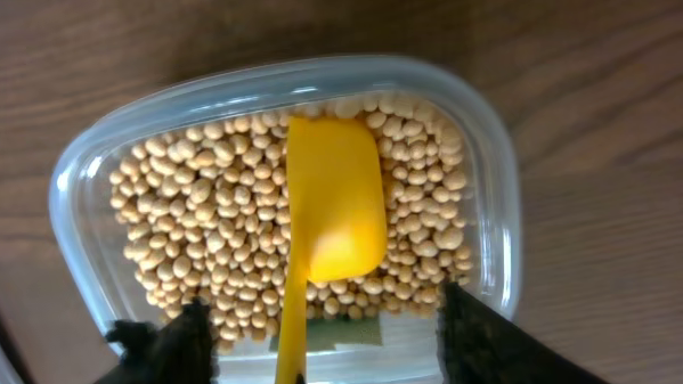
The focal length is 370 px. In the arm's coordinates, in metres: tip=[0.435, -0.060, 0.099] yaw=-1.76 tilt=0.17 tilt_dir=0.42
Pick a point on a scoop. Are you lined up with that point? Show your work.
Scoop: at (334, 173)
Where the gripper would land: (324, 264)
Offset right in the picture ≈ 0.003 m
Offset up in the picture ≈ 0.031 m
Picture right, in the arm's axes = (cos(yaw), sin(yaw)) = (cos(-1.76), sin(-1.76)) = (-0.188, -0.982)
Picture up, in the arm's axes = (-sin(yaw), cos(yaw)) = (0.982, -0.188)
Move = offset right * picture right + offset up * picture up = 0.003 * (-0.188, -0.982) + 0.031 * (0.982, -0.188) = (0.030, -0.009) m
Goal = tip + move = (0.435, -0.060) + (0.030, -0.009) = (0.465, -0.069) m
Length of the move = sqrt(0.030^2 + (-0.009)^2) = 0.031 m
Lined up (within 0.02 m)? 0.031 >= 0.02, so no
